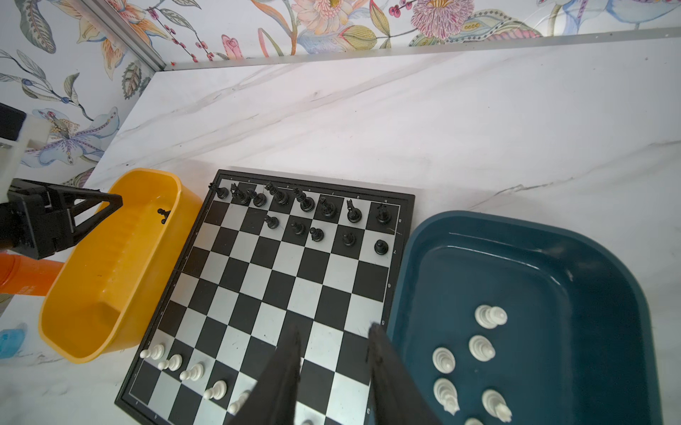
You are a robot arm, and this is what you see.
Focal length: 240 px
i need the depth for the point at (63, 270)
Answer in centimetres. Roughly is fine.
Roughly 35 centimetres.

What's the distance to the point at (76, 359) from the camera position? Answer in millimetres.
Somewhere near 282 millimetres.

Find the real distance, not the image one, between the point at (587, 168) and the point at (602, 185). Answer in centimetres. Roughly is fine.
My estimate is 2 centimetres.

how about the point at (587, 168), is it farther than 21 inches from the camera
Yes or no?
no

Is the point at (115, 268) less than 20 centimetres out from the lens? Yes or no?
no

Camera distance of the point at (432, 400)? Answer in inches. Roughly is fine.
Estimated at 9 inches.

